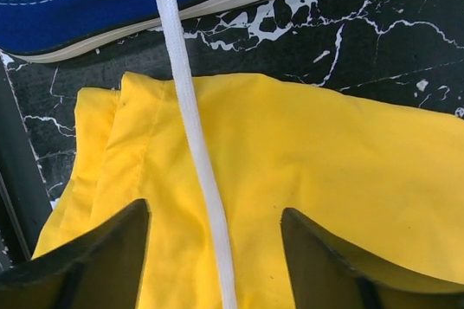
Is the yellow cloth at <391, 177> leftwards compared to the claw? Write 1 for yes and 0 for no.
0

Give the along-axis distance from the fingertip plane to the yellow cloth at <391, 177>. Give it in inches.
roughly 1.3 in

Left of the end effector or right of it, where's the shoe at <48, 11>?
left

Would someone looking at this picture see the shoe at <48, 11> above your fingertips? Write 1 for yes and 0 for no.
1

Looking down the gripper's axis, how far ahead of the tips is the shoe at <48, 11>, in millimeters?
roughly 81 mm

